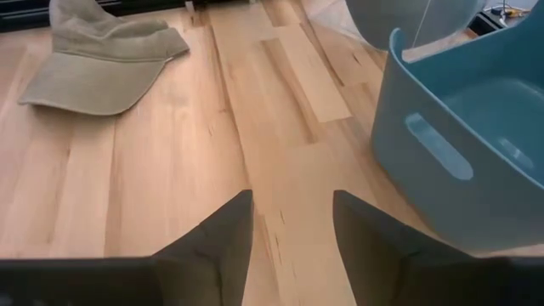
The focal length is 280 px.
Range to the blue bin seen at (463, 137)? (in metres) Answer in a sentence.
In camera coordinates, the blue bin seen at (463, 137) has a depth of 0.165 m.
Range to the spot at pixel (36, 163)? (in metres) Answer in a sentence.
In camera coordinates, the spot at pixel (36, 163) has a depth of 0.290 m.
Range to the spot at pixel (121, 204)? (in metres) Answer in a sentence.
In camera coordinates, the spot at pixel (121, 204) has a depth of 0.263 m.
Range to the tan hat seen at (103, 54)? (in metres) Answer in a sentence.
In camera coordinates, the tan hat seen at (103, 54) has a depth of 0.325 m.
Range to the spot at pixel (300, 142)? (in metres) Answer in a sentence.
In camera coordinates, the spot at pixel (300, 142) has a depth of 0.304 m.
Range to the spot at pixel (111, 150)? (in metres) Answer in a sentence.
In camera coordinates, the spot at pixel (111, 150) has a depth of 0.298 m.
